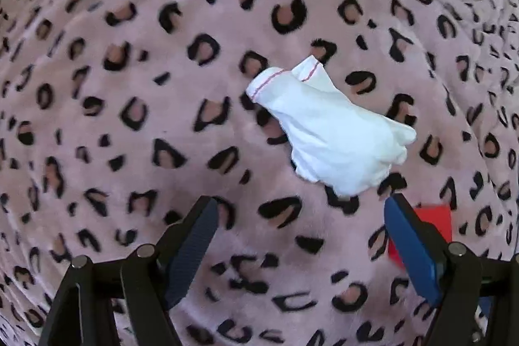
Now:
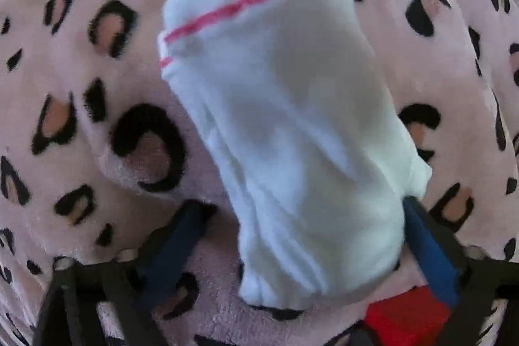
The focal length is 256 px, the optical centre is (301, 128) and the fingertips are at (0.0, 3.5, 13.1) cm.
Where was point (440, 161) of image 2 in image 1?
[419, 122]
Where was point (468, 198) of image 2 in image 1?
[438, 143]
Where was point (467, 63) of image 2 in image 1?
[424, 72]
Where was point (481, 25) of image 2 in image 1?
[435, 50]
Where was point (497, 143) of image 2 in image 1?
[449, 112]
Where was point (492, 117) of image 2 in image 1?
[443, 98]
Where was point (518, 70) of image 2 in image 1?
[463, 71]
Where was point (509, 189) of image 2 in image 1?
[465, 138]
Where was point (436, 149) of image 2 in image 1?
[416, 115]
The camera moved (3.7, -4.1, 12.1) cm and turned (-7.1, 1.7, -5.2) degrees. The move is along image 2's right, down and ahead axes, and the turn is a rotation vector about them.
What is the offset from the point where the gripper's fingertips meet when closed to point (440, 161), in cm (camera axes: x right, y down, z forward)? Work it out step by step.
Match in image 1: (419, 122)
Lens distortion: significant, but it mostly cancels in the depth
Corrected for the turn = (419, 122) rotated by (7.1, -1.7, 5.2) degrees = (412, 101)
Disparity in y = 101 − 161 = -60 px
Pixels from centre = 101 − 128 = -27 px
Depth = (focal length × move down − pixels from centre × move ahead) ÷ disparity = (256 × (-4.1) − (-27) × 12.1) ÷ (-60) = (-1049.6 − (-326.7)) ÷ (-60) = -722.9 ÷ (-60) = 12.0 cm
Right of the camera ≈ 7.2 cm
Down from the camera ≈ 1.7 cm
From the fingertips = (right, down, depth) − fingertips = (7.2, 1.7, 12.0) − (0.0, 3.5, 13.1) = (7.2, -1.8, -1.1) cm
Between the fingers? no
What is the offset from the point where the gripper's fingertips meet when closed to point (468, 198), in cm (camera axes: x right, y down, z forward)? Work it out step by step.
Match in image 1: (438, 143)
Lens distortion: too large to triangulate
Estimated depth ≈ 11.7 cm
Right of the camera ≈ 9.3 cm
Down from the camera ≈ 3.9 cm
From the fingertips = (right, down, depth) − fingertips = (9.3, 3.9, 11.7) − (0.0, 3.5, 13.1) = (9.3, 0.4, -1.4) cm
Between the fingers? no
